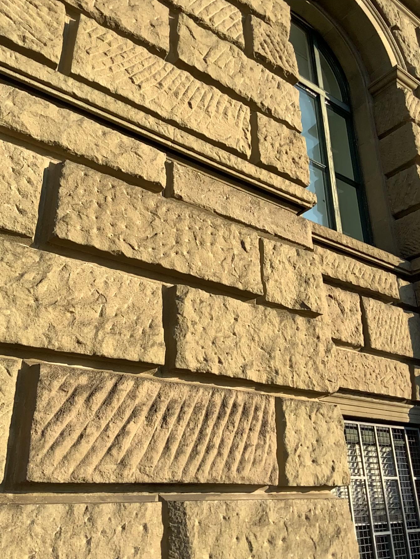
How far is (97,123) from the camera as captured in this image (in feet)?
8.56

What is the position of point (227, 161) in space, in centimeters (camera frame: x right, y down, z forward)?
(11, -76, 318)

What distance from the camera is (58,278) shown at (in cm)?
215

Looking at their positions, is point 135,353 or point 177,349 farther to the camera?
point 177,349

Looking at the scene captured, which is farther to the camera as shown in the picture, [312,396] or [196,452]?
[312,396]

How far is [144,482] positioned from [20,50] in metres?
2.15

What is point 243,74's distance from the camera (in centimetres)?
363

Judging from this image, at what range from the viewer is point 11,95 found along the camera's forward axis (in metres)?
2.36

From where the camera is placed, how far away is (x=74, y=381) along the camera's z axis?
2.03m

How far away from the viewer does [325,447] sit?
276 cm

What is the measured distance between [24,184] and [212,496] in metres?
1.64

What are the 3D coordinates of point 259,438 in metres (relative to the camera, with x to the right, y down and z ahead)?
(0.25, 0.79, 2.49)

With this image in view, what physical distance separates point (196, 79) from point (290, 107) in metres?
0.92

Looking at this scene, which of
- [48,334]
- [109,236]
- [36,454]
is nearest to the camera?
[36,454]

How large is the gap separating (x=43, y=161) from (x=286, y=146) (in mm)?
1875

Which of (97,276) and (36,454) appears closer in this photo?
(36,454)

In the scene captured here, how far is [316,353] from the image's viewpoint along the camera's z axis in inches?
122

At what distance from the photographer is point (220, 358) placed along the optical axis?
255 centimetres

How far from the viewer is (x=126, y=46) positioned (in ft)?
9.72

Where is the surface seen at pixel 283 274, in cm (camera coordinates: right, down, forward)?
(46, -4, 310)

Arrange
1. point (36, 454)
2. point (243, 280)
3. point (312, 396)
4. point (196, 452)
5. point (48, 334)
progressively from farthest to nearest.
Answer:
point (312, 396) > point (243, 280) > point (196, 452) > point (48, 334) > point (36, 454)

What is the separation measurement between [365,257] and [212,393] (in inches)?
93.2

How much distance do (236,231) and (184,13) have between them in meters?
1.66
